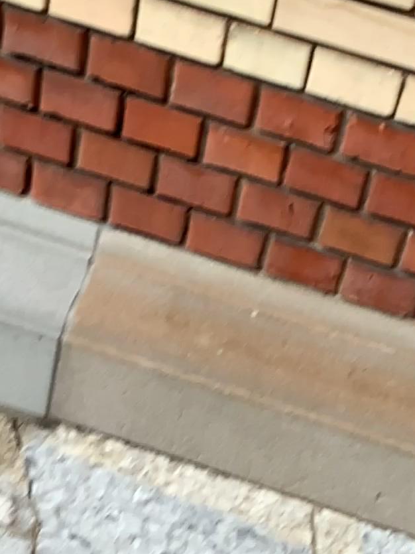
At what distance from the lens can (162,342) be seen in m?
1.60

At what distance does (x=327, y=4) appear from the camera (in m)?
1.40

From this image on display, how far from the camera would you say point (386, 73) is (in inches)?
55.5

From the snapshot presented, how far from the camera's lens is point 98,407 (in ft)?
5.41

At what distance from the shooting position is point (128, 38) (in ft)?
4.90

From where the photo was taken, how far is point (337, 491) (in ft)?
5.21

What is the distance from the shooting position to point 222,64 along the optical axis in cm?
147

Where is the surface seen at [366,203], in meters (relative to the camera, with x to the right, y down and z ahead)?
(0.23, -0.11, 1.49)

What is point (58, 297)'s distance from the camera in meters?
1.64

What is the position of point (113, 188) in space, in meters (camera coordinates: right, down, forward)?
(-0.14, -0.13, 1.60)

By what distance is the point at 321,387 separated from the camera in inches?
61.5
